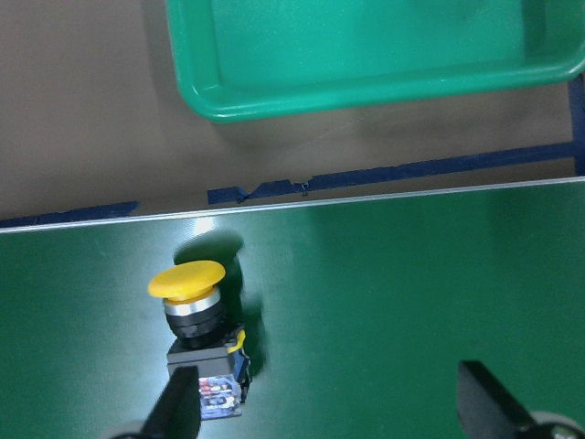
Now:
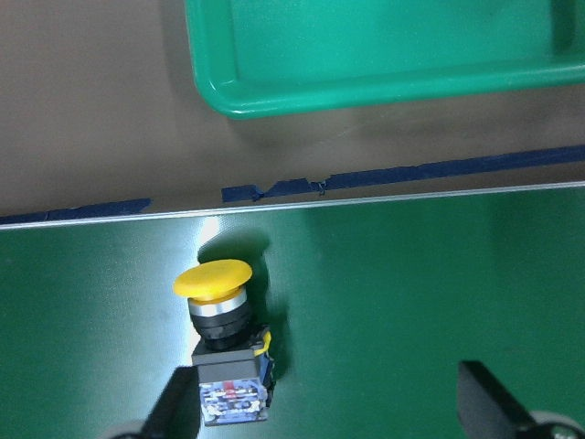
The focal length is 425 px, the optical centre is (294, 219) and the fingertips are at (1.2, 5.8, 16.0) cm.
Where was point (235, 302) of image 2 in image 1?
[208, 301]
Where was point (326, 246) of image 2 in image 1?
[301, 246]
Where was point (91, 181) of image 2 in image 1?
[77, 185]
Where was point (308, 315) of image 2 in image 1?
[283, 314]
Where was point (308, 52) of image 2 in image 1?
[290, 57]
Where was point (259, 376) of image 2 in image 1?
[233, 373]
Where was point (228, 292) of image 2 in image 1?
[201, 291]
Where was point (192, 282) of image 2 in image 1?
[166, 282]
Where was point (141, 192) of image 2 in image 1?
[127, 195]
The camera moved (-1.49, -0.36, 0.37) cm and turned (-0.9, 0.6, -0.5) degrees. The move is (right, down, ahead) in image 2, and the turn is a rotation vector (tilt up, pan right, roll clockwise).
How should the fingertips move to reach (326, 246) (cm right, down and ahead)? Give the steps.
Match in image 1: (301, 246)
Lens distortion: small
Corrected for the turn = (301, 246) rotated by (0.9, -0.6, 0.5) degrees = (296, 239)
Parallax in x = 296 - 326 = -30 px
Pixels from centre = 296 - 294 = 2 px
Depth = (focal length * move right - pixels from centre * move ahead) / parallax = (425 * (-1.49) - 2 * 0.37) / (-30) = (-633.25 - 0.74) / (-30) = -633.99 / (-30) = 21.1 cm
Right of the camera = (x - centre x) * depth / focal length = (326 - 294) * 21.1 / 425 = 1.6 cm
Down from the camera = (y - centre y) * depth / focal length = (246 - 219) * 21.1 / 425 = 1.3 cm
Offset = (right, down, depth) - fingertips = (1.6, 1.3, 21.1) - (1.2, 5.8, 16.0) = (0.4, -4.5, 5.1) cm
Is that point where the fingertips would close? no
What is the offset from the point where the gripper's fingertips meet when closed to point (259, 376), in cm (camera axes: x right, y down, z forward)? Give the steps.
Match in image 1: (233, 373)
Lens distortion: small
Corrected for the turn = (233, 373) rotated by (0.9, -0.6, 0.5) degrees = (227, 365)
Parallax in x = 227 - 259 = -32 px
Pixels from centre = 227 - 294 = -67 px
Depth = (focal length * move right - pixels from centre * move ahead) / parallax = (425 * (-1.49) - (-67) * 0.37) / (-32) = (-633.25 - (-24.79)) / (-32) = -608.46 / (-32) = 19.0 cm
Right of the camera = (x - centre x) * depth / focal length = (259 - 294) * 19.0 / 425 = -1.6 cm
Down from the camera = (y - centre y) * depth / focal length = (376 - 219) * 19.0 / 425 = 7.0 cm
Offset = (right, down, depth) - fingertips = (-1.6, 7.0, 19.0) - (1.2, 5.8, 16.0) = (-2.8, 1.2, 3.0) cm
Is that point where the fingertips would close? no
